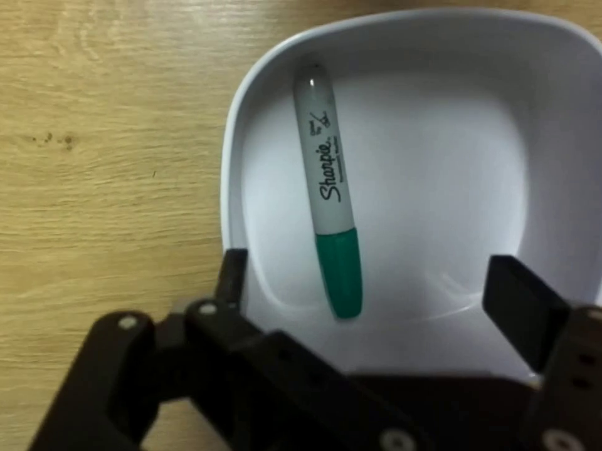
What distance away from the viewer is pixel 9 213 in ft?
0.80

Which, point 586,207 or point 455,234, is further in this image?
point 455,234

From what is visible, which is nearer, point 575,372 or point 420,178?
point 575,372

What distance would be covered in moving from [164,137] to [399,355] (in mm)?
188

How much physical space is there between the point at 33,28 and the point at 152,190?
0.323 feet

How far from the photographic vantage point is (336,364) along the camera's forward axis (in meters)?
0.28

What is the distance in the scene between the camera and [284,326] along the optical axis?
10.86 inches

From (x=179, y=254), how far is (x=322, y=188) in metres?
0.09

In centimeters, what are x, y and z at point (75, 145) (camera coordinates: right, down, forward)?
(-12.1, -4.3, 23.9)

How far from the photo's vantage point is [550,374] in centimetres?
9.2

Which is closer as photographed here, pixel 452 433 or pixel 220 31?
pixel 452 433

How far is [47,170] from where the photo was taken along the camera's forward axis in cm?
24.1

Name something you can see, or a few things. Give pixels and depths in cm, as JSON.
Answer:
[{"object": "bowl", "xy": [431, 175], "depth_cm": 26.9}]

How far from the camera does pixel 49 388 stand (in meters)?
0.28

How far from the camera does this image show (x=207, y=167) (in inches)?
9.87

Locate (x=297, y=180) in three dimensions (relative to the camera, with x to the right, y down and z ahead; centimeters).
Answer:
(-0.2, -2.6, 26.0)

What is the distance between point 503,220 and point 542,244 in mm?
25

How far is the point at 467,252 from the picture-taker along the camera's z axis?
11.14 inches
